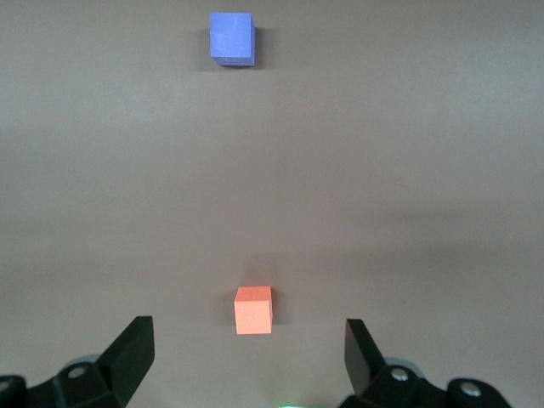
To center the gripper on the blue block at [231, 29], go left or right?
=> left
how far forward must the claw go to be level with the orange block at [253, 299]
Round it. Say it as you would aloud.
=> forty centimetres
How far ahead along the tool axis is the blue block at [231, 29] from the TCP? Round it. Say it as you would aloud.
=> thirty-five centimetres
